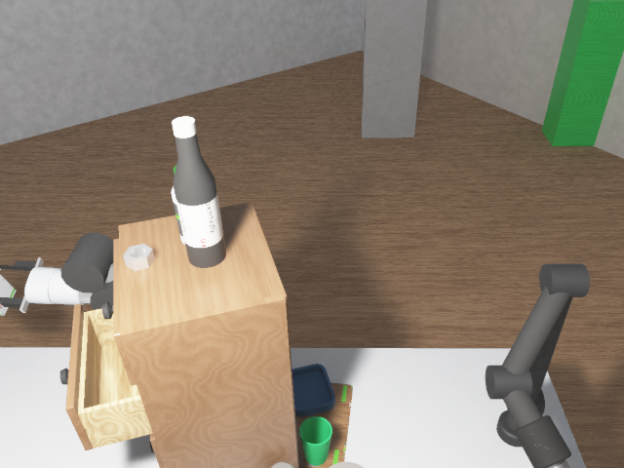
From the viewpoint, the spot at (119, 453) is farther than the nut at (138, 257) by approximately 32.5 centimeters.
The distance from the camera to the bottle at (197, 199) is 77.3 centimeters.
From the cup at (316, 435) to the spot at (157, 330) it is 53.5 centimeters.
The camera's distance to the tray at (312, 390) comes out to 127.7 centimeters.
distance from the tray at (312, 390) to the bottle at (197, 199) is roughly 67.1 centimeters
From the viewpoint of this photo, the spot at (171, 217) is 95.9 centimeters away.
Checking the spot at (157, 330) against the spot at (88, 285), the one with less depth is the spot at (157, 330).
